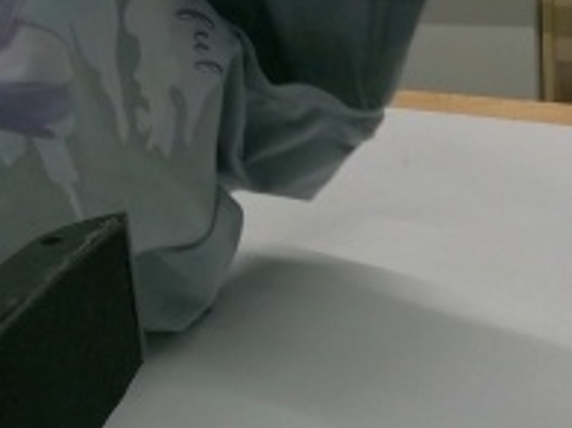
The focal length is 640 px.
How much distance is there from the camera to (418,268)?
34.5 cm

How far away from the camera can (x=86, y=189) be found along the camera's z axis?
0.242 metres

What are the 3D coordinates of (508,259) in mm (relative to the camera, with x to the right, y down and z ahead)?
(121, 25, 333)

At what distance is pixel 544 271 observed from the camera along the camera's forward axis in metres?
0.316

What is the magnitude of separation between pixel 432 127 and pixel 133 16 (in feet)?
1.051

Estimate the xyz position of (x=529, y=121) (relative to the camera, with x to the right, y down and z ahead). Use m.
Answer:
(0.193, -0.073, 0.481)

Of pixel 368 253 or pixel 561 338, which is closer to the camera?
pixel 561 338

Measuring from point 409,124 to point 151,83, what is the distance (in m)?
0.316

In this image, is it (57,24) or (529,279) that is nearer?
(57,24)

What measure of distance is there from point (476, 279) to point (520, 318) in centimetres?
3.8

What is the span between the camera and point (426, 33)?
1.676 metres

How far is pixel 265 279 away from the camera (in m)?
0.368

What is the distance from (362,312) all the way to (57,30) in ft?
0.610

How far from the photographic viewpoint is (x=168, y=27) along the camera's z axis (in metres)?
0.252

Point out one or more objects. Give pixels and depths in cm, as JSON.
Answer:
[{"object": "garment", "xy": [33, 63], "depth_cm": 22.8}]

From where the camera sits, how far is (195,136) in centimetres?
26.8

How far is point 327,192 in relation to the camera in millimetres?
450

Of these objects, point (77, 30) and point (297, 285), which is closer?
point (77, 30)
